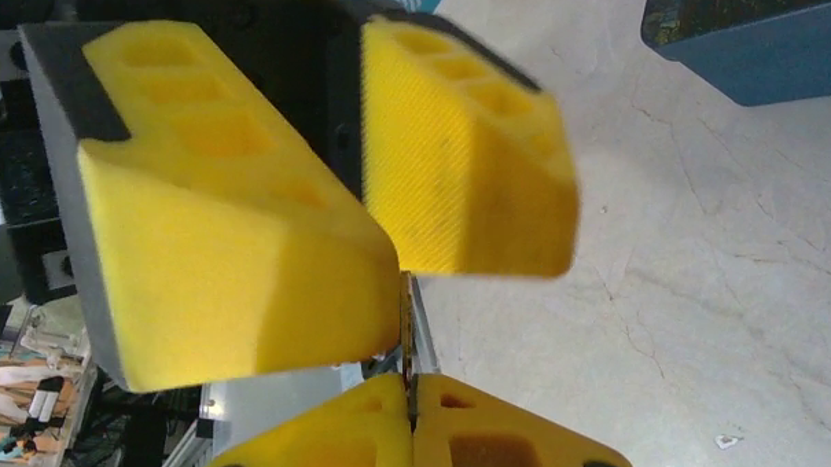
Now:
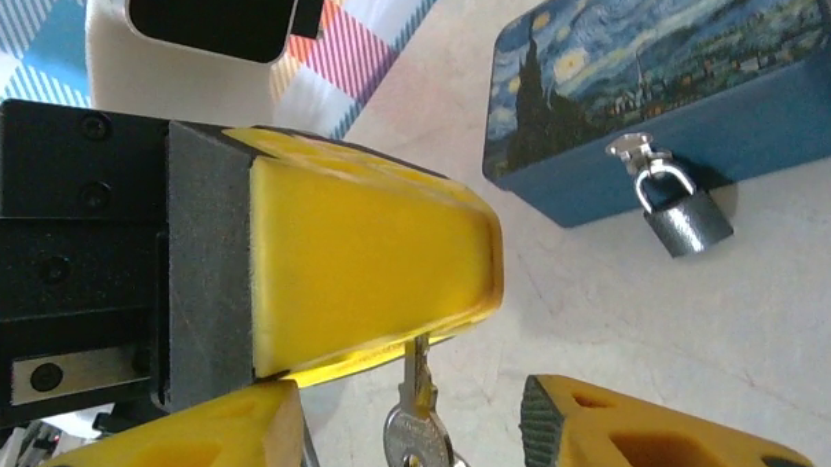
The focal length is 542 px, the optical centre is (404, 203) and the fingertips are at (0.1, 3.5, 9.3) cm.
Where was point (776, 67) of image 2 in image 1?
out of view
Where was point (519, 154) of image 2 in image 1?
[699, 12]
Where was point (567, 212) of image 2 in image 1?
[753, 89]
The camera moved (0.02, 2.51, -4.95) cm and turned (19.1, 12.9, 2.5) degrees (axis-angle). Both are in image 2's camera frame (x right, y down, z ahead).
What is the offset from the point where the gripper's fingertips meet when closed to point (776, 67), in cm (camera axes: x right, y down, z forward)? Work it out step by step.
In image 1: out of view, so can't triangulate
Depth by eye ~ 20.9 cm
Right of the camera ~ 14.6 cm
Down from the camera ~ -5.3 cm
Offset = (right, down, depth) - fingertips = (14.6, -5.3, 20.9) - (0.1, 3.5, 9.3) = (14.5, -8.8, 11.6) cm
If I closed now, would that point be between the fingertips? no
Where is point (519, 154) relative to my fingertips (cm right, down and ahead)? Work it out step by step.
In image 1: (699, 12)
Lens distortion: small
Without the rotation = (699, 12) rotated by (-19.1, -12.9, -2.5) degrees = (540, 200)
Shift in y = 200 - 154 = 46 px
Pixels from centre = 200 - 203 = -3 px
Depth = (focal length * move down - pixels from centre * move ahead) / shift = (542 * 2.51 - (-3) * (-4.95)) / 46 = (1360.42 - 14.85) / 46 = 1345.57 / 46 = 29.3 cm
Right of the camera = (x - centre x) * depth / focal length = (519 - 404) * 29.3 / 542 = 6.2 cm
Down from the camera = (y - centre y) * depth / focal length = (154 - 203) * 29.3 / 542 = -2.6 cm
Offset = (right, down, depth) - fingertips = (6.2, -2.6, 29.3) - (0.1, 3.5, 9.3) = (6.1, -6.1, 20.0) cm
If I closed now, would that point be between the fingertips? no
